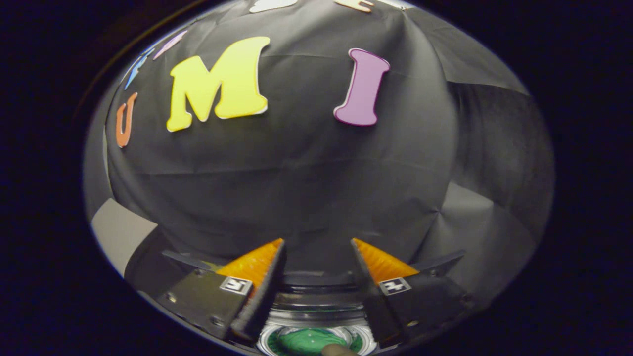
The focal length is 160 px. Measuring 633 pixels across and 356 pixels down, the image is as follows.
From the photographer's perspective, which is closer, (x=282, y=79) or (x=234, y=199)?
(x=282, y=79)

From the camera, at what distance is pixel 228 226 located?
50.6 centimetres

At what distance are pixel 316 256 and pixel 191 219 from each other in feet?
1.857

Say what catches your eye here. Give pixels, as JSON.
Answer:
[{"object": "washing machine", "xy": [316, 316]}]

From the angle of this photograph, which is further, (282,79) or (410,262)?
(410,262)

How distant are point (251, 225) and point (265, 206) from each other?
0.121 metres

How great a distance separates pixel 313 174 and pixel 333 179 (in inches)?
2.44

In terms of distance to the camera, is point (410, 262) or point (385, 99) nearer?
point (385, 99)

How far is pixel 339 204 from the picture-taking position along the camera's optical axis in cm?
50.9

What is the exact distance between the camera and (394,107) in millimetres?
386

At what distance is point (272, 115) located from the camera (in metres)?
0.365

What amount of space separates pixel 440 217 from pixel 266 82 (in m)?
0.726

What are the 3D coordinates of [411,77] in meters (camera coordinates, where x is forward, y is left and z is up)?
(0.326, -0.281, 0.363)

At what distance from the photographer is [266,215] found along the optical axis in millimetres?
501

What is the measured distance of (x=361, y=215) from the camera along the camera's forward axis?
525 millimetres

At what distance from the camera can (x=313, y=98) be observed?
0.361 metres

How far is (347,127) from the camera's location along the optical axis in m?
0.413

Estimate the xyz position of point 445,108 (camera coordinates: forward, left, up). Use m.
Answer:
(0.330, -0.392, 0.259)
